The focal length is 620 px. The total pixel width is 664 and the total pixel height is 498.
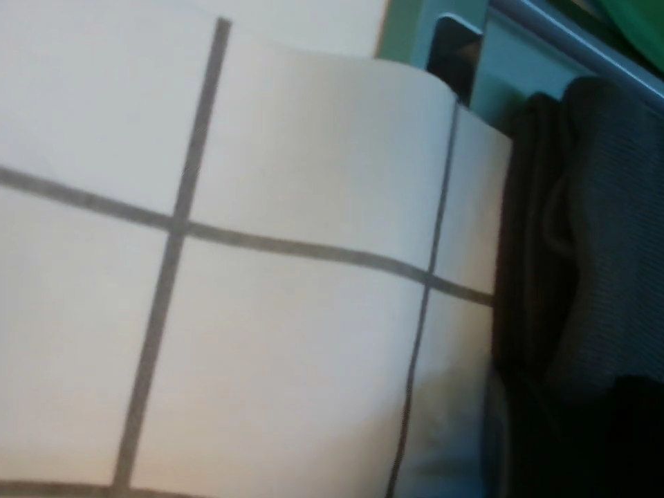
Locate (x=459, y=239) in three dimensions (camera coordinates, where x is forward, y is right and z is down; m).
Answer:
(0.106, 0.022, -0.002)

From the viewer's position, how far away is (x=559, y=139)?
112 mm

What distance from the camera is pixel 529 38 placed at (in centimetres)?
12.2

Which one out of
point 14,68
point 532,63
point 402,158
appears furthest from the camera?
point 532,63

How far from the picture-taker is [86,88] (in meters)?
0.082

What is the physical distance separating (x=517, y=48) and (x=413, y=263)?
51 millimetres

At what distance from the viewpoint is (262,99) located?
93mm

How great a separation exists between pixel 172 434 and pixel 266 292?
0.023m

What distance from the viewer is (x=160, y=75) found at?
0.086m

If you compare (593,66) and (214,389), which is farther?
(593,66)

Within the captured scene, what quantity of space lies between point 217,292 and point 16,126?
33 millimetres

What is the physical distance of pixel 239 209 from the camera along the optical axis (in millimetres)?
90

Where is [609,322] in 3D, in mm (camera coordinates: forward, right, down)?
(104, 46, 12)

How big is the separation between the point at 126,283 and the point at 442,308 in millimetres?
50

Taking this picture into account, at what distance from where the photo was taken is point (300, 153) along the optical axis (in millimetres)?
94

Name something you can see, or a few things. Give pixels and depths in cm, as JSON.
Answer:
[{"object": "bunched ribbed cuff", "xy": [644, 241], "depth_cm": 11.4}]

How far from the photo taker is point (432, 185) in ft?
0.337

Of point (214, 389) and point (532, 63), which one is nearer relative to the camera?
point (214, 389)
